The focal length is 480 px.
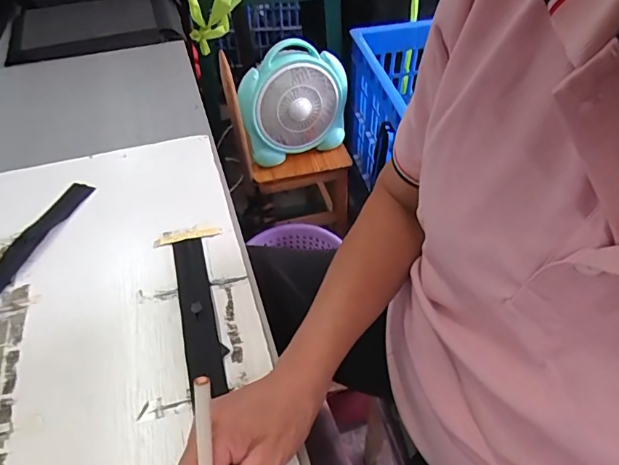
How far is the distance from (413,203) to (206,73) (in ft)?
3.676

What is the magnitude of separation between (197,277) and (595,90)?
0.379 meters

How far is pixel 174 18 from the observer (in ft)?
2.978

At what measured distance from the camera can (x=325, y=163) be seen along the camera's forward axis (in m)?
1.079

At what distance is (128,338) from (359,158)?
0.958m

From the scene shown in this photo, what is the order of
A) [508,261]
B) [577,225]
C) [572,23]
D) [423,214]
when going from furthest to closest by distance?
[423,214], [508,261], [577,225], [572,23]

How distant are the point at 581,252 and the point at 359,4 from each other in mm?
1021

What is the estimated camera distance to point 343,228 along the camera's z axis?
3.821 feet

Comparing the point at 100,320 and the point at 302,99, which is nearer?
the point at 100,320

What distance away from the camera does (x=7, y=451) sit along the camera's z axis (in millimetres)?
366

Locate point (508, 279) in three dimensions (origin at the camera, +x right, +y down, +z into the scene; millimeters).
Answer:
(111, 26, 264)

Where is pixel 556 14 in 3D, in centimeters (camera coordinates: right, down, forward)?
(10.7, -9.5, 20.7)

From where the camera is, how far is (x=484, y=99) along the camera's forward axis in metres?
0.260

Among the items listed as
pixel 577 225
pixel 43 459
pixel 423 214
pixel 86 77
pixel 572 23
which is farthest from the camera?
pixel 86 77

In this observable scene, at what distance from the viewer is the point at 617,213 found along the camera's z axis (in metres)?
0.199

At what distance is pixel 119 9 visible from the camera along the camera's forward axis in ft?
2.998

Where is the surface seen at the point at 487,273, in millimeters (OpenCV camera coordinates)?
(104, 24, 276)

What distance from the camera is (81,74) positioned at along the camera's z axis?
0.839 metres

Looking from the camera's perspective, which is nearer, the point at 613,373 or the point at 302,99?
the point at 613,373

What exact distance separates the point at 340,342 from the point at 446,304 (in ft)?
0.295

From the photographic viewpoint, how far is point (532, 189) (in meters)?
0.244

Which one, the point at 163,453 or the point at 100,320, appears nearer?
the point at 163,453

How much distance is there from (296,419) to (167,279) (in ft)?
0.704
